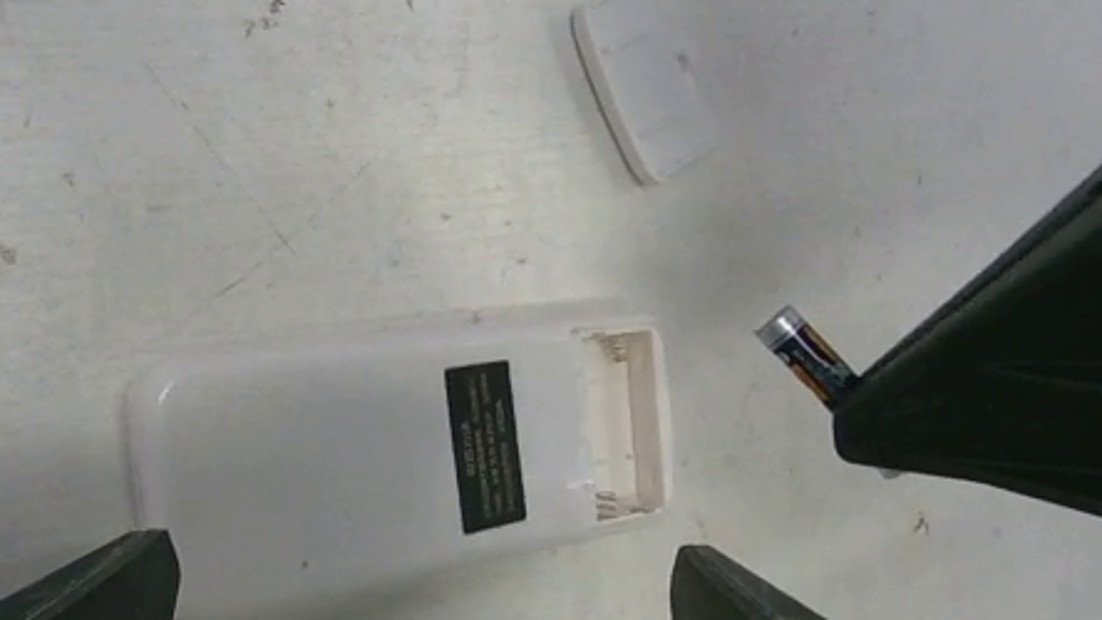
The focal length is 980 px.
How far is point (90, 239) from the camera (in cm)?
19.1
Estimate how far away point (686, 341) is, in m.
0.273
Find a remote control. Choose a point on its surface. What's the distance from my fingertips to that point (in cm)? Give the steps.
Where the fingertips would meet: pixel (418, 562), depth ~ 14.9 cm
Remote control: pixel (383, 452), depth ~ 20.8 cm
Forward = object depth - fingertip depth = 20.8 - 14.9 = 5.9 cm
Right of the fingertips ~ -0.9 cm
Down from the fingertips ~ -1.7 cm
Total distance = sqrt(forward**2 + right**2 + down**2) = sqrt(5.9**2 + (-0.9)**2 + (-1.7)**2) = 6.2 cm
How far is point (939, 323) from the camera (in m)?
0.179
